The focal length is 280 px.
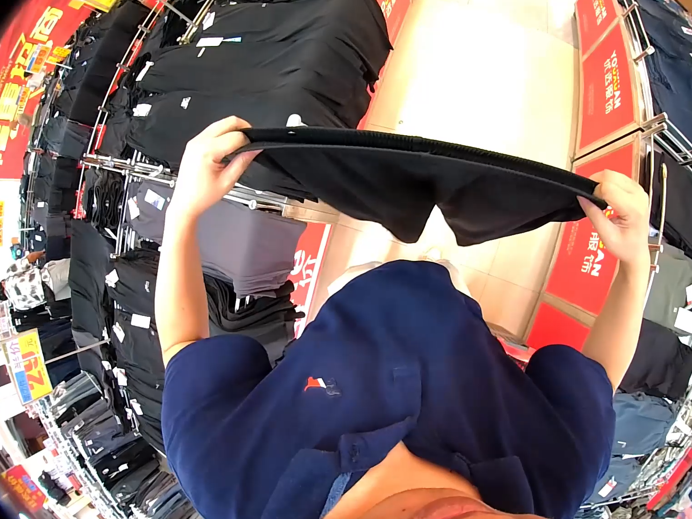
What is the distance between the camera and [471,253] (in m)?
1.283

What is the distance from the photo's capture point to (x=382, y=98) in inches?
52.08

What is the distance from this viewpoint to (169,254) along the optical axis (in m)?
0.298

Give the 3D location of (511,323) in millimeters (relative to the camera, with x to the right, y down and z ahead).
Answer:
(846, 332, 1235)

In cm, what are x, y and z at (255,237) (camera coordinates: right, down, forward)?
(-23.2, -5.6, 68.8)

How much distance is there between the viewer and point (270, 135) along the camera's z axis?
0.278 m

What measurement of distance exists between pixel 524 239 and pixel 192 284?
1.434 meters

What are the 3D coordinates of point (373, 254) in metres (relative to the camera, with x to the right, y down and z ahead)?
(0.152, -0.028, 1.529)

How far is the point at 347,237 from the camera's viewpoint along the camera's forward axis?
5.001 ft

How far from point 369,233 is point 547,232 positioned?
991 mm

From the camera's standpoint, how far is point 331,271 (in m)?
1.456

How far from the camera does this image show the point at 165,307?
1.028 feet

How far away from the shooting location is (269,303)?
87.6cm

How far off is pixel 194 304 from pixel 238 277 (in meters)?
0.380

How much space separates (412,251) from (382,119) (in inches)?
29.05

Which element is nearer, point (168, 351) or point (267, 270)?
point (168, 351)

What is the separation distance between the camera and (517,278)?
4.155ft

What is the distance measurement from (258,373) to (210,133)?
269 millimetres

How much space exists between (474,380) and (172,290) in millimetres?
368
